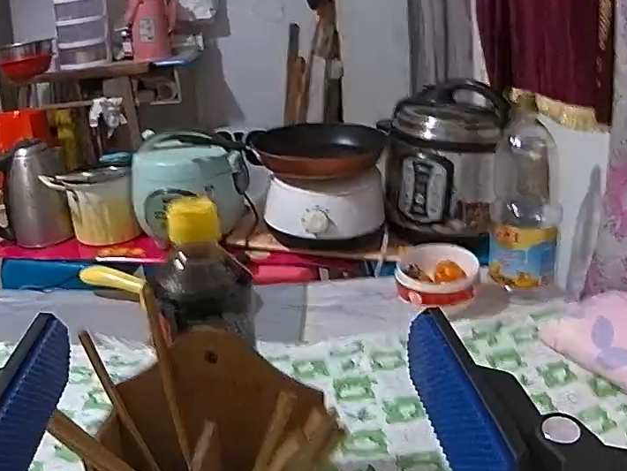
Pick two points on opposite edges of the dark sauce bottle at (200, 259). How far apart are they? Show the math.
Real span ≈ 8.3 cm
Edges: (196, 196), (204, 323)
Span in pixels = √((204 − 196)² + (323 − 196)²) = 127 px
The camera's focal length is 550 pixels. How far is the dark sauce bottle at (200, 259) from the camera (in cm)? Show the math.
Distance from the camera = focal length × real span ÷ span in pixels = 550 × 8.3 ÷ 127 = 35.9 cm
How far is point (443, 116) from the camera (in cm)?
92.3
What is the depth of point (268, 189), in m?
1.017
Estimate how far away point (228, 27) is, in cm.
241.6
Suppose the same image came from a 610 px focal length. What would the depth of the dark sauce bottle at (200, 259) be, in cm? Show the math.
Distance from the camera = focal length × real span ÷ span in pixels = 610 × 8.3 ÷ 127 = 39.9 cm
